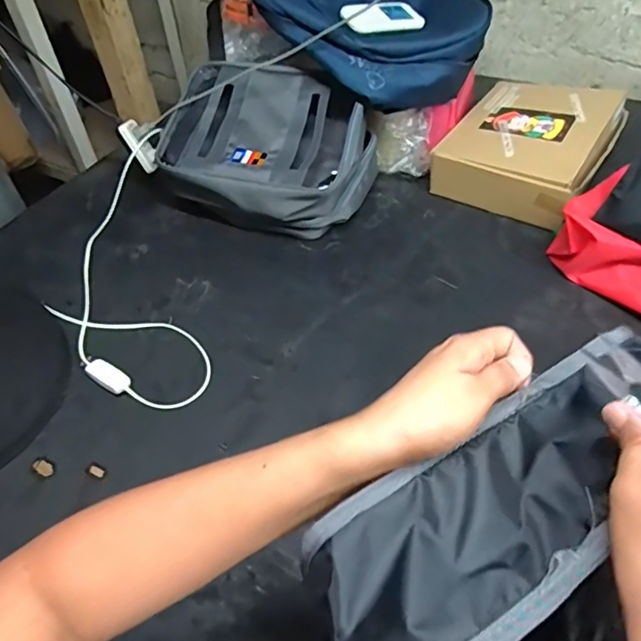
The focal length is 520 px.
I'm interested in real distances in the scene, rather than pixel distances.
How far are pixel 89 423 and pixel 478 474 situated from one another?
1.459 ft

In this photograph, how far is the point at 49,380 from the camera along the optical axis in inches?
23.47

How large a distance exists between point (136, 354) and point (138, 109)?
2.601ft

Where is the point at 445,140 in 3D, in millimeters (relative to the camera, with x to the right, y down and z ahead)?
(191, -275, 801)

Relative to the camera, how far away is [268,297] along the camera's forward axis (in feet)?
2.290

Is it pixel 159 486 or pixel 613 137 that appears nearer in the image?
pixel 159 486

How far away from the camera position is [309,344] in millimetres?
647

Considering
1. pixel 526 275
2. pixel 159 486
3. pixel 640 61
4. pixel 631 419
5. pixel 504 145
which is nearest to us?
pixel 631 419

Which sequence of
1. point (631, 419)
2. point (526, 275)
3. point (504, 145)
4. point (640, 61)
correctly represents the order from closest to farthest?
point (631, 419)
point (526, 275)
point (504, 145)
point (640, 61)

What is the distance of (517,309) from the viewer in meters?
0.661

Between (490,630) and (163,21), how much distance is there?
163.0cm

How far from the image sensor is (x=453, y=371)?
29.4cm

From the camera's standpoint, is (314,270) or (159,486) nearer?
(159,486)

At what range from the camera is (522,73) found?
3.712ft

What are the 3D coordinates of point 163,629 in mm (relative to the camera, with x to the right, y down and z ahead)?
(-130, 256, 435)

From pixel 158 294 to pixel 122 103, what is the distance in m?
0.688

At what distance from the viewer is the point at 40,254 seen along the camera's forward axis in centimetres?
74.1

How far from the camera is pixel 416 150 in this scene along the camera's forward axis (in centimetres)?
82.7

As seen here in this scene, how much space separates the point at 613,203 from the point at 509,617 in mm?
548

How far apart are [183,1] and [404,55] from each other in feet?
3.085

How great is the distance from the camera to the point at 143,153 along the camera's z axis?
0.802 metres

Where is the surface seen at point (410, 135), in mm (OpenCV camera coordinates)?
(141, -290, 823)

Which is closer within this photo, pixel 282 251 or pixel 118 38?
pixel 282 251
